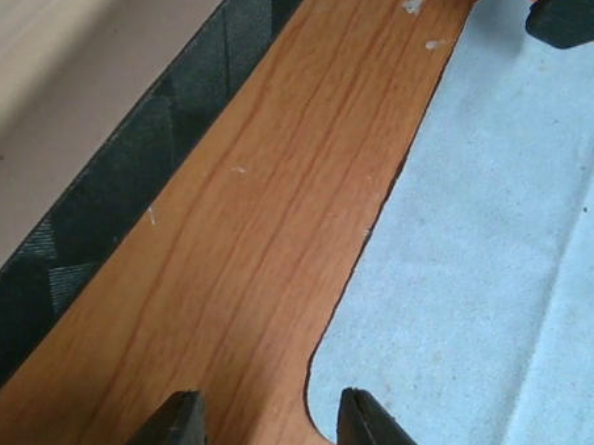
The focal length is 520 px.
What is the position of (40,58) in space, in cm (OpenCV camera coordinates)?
(-5.9, -3.7, 11.4)

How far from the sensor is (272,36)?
0.08 meters

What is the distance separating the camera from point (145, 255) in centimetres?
11.3

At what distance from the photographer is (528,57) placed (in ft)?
0.50

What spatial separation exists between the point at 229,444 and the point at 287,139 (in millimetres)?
72

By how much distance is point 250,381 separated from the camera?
0.11 metres

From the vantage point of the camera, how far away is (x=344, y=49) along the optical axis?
0.446ft

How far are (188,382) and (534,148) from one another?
0.11m

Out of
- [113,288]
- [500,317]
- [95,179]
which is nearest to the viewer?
[95,179]

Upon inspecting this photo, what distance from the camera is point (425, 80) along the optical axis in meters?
0.14

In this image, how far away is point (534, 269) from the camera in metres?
0.14

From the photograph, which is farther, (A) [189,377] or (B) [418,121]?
(B) [418,121]

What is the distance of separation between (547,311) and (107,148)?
0.394ft

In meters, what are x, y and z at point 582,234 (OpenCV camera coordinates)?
(0.078, 0.003, 0.145)

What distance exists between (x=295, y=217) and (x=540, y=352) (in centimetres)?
7.3

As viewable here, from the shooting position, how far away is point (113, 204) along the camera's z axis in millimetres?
69

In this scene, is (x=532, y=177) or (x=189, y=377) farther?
(x=532, y=177)

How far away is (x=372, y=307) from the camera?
0.12 meters

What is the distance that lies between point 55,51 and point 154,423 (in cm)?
8.7

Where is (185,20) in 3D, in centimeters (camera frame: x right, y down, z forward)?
(-2.7, -5.0, 12.5)

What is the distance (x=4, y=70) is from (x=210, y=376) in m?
0.08

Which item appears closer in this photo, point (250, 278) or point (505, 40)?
point (250, 278)

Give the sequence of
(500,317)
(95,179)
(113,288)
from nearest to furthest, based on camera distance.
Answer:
1. (95,179)
2. (113,288)
3. (500,317)
